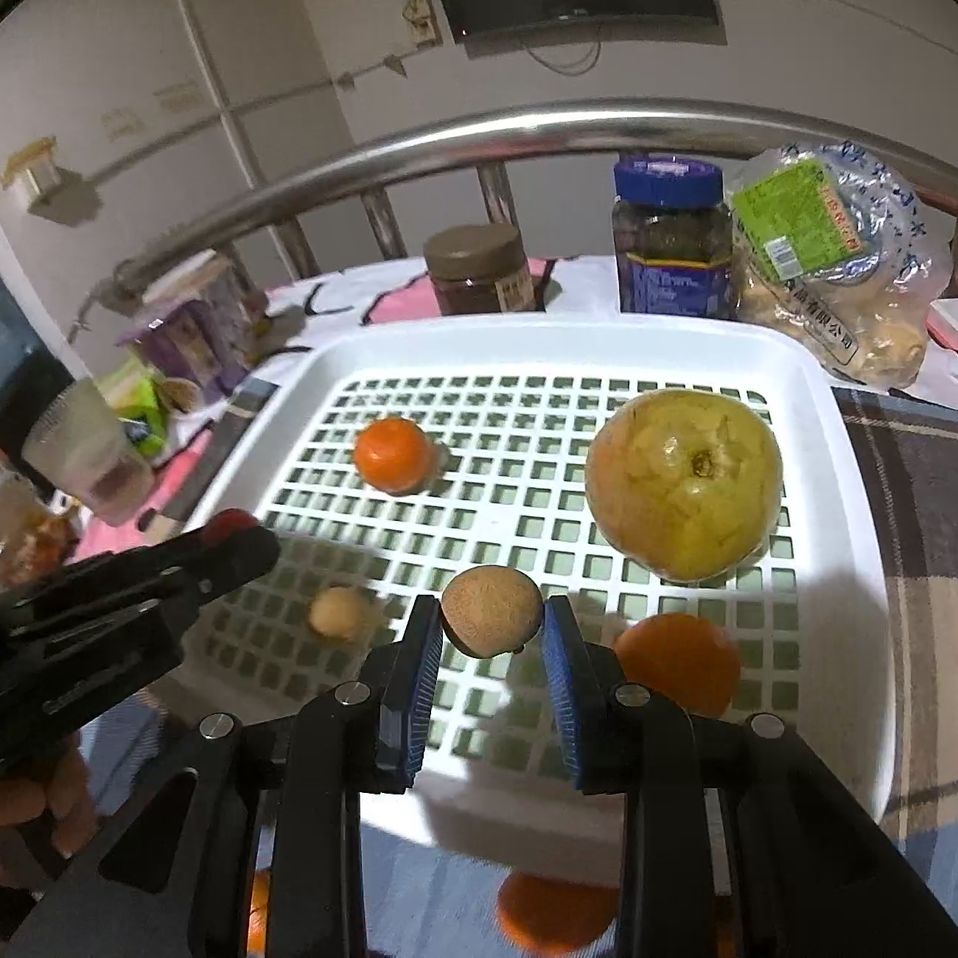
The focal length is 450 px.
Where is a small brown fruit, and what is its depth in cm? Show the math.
Pixel: (491, 609)
Opposite edges: (482, 565), (503, 653)
Span in the image = sqrt((503 - 482)^2 + (653 - 565)^2) = 90 px
Physical span ≈ 2.4 cm
Distance from the camera = focal length * physical span / span in the image = 450 * 2.4 / 90 = 12.0 cm
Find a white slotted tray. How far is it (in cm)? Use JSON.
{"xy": [852, 472], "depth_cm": 14.4}
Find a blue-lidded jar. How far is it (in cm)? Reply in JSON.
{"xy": [671, 236], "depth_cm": 19.8}
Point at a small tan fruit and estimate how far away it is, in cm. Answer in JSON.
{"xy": [341, 612], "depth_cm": 16.2}
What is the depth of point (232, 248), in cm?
52.4
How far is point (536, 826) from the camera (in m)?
0.100
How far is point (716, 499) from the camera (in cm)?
11.5
